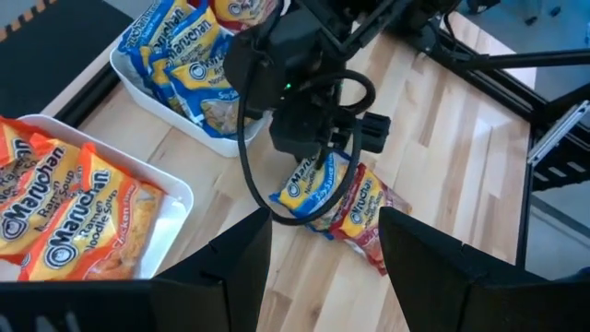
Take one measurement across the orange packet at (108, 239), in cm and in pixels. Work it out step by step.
Real size ≈ 9.6 cm
Edges: (56, 212), (139, 255)
Apparent size = √((139 − 56)² + (255 − 212)²) = 93 px
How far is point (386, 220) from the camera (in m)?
0.10
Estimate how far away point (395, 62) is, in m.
0.61
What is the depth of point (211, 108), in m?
0.39
